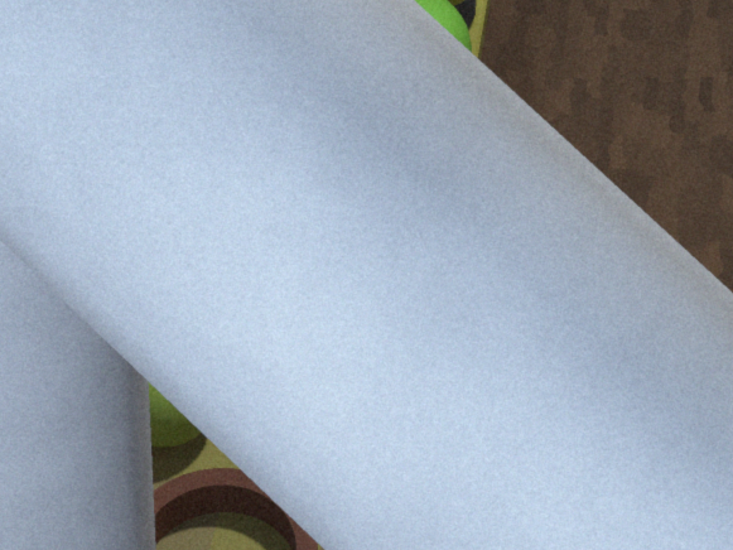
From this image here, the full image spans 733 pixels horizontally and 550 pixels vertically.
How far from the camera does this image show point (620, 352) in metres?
0.32

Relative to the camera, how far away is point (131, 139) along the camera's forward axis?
32.7 centimetres

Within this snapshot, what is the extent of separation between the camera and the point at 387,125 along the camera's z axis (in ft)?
1.08

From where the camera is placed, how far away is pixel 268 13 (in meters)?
0.33

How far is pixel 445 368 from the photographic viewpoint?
320mm

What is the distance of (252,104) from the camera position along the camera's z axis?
12.80 inches

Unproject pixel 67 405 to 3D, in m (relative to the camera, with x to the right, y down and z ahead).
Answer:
(-0.068, 0.030, 0.472)

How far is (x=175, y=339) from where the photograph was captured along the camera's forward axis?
1.106 feet

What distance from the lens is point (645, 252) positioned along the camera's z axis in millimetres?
337

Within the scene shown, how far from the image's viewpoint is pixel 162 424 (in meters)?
1.05

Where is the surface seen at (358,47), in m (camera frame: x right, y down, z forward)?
(-0.001, -0.036, 0.333)
